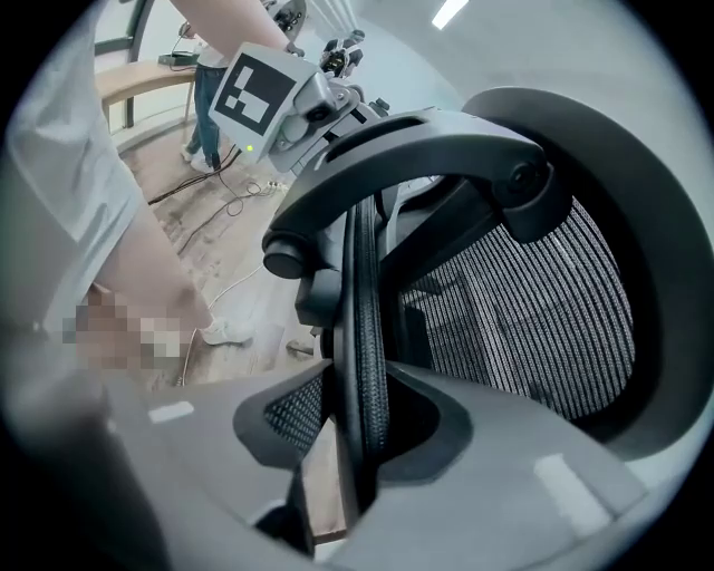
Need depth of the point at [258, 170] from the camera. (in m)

1.369 metres

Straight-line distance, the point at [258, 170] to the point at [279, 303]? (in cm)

139.0 centimetres

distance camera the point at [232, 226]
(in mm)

1008 millimetres

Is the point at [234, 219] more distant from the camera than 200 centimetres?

no

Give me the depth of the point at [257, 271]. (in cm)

100.5 centimetres

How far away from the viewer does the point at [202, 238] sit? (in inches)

33.3 inches

